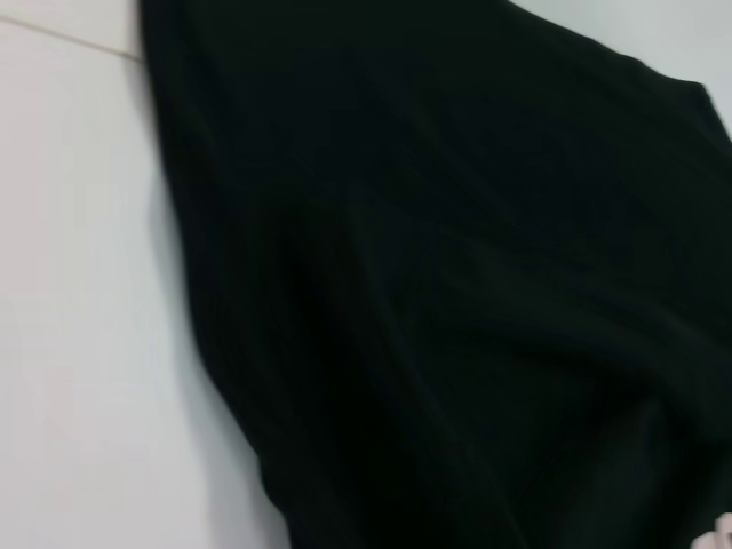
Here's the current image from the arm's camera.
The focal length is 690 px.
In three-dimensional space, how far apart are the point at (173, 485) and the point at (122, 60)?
A string stretched from the point at (173, 485) to the point at (122, 60) would measure 17.9 centimeters.

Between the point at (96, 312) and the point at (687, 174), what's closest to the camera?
Between the point at (96, 312) and the point at (687, 174), the one closer to the camera is the point at (96, 312).

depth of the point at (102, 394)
Measured from the camera, the point at (102, 394) is 20.1 centimeters away.

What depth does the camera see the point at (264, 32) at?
The point at (264, 32) appears at a camera distance of 34.6 centimeters.

